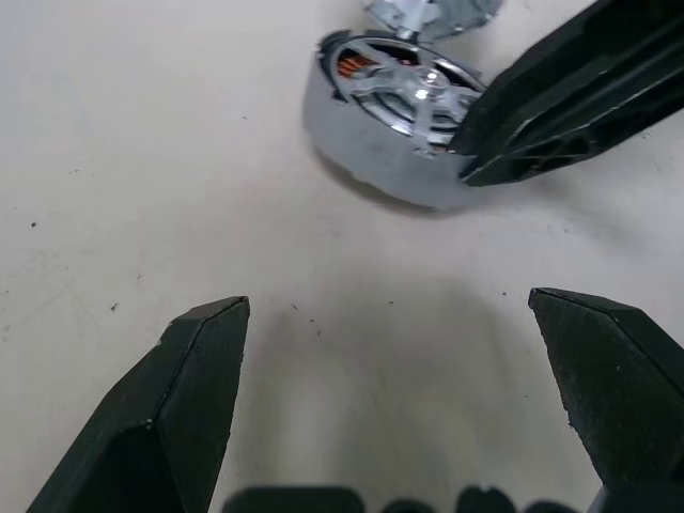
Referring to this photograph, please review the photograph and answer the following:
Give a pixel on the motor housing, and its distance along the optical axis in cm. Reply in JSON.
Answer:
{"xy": [351, 65], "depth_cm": 15.5}

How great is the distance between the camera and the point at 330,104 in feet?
0.473

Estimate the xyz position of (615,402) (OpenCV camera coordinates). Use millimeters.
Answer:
(47, 25, 73)

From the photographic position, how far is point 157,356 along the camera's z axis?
0.071 meters

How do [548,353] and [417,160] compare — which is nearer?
[548,353]

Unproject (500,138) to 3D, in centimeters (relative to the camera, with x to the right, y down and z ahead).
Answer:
(4.8, -3.7, 12.9)

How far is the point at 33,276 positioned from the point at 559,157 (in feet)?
0.565

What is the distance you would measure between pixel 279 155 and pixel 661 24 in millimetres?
128

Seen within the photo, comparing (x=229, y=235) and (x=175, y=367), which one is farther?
(x=229, y=235)

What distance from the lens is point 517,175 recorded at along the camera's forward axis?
13.6 centimetres

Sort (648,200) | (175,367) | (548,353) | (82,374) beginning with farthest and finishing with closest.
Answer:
1. (648,200)
2. (82,374)
3. (548,353)
4. (175,367)

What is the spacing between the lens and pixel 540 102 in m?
0.117

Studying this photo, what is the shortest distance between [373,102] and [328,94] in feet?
0.052

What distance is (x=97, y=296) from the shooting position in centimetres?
13.8

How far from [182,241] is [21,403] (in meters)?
0.067

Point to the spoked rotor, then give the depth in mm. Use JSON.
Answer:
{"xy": [412, 102], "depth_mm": 149}

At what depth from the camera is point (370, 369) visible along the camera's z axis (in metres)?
0.132

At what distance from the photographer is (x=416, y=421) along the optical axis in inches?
4.88

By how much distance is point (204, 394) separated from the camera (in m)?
0.074
